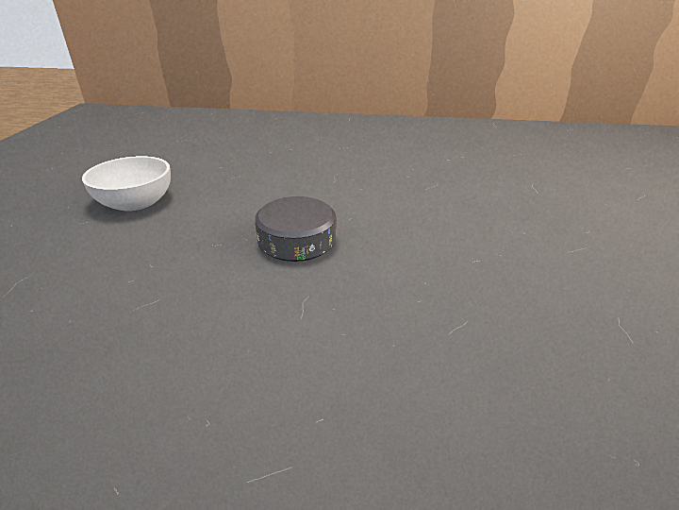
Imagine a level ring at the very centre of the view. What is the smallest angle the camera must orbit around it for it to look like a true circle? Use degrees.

56 degrees

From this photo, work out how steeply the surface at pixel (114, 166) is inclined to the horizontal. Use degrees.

82 degrees

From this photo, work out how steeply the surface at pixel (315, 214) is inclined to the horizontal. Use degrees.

0 degrees

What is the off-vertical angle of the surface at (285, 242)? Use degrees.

1 degree

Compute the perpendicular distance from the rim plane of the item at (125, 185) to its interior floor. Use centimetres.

3.6 centimeters

